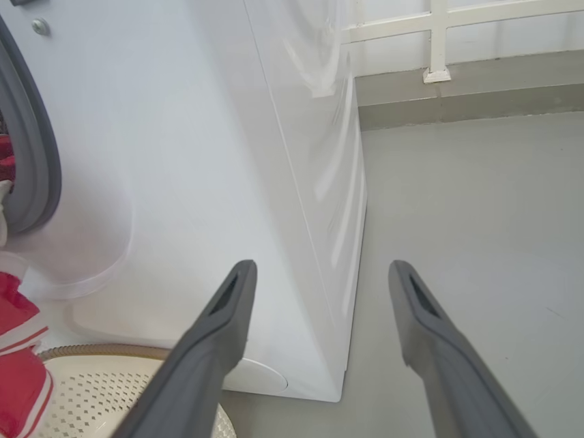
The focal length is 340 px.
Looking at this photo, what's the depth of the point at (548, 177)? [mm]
Approximately 576 mm.
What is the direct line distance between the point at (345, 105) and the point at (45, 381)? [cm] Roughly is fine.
Approximately 43 cm.
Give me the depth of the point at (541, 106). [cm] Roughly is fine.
Approximately 71 cm.
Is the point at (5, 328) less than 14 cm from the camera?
No.
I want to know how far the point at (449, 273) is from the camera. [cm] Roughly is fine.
Approximately 49 cm.
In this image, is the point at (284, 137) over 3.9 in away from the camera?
Yes.
